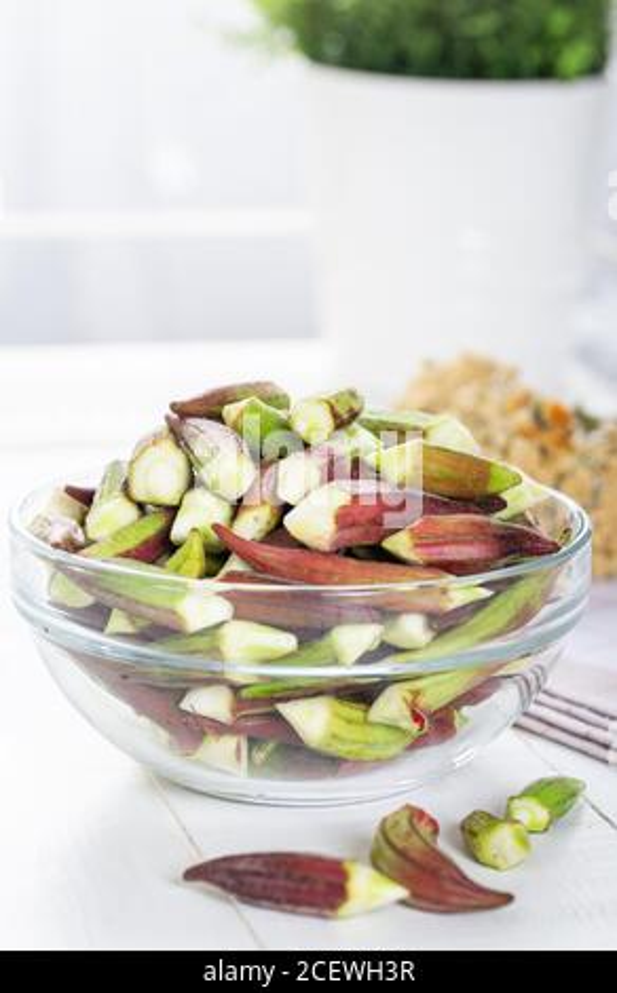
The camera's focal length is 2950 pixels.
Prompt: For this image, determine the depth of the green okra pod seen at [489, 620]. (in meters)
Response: 0.990m

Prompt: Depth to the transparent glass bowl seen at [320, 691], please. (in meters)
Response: 0.981m

